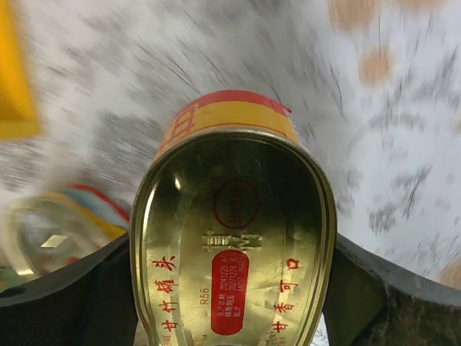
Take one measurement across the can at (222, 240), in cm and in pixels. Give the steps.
Physical size ~ 6.5 cm
Edge pixels: (130, 240), (334, 240)
Apparent size = 334 - 130 = 204 px
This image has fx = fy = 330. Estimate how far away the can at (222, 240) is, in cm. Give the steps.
Distance from the camera = focal length * physical size / apparent size = 330 * 6.5 / 204 = 10.5 cm
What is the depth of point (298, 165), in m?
0.100
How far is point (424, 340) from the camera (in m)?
0.063
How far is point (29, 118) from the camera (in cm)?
23.1
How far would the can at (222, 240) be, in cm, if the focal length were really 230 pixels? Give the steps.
Distance from the camera = focal length * physical size / apparent size = 230 * 6.5 / 204 = 7.3 cm
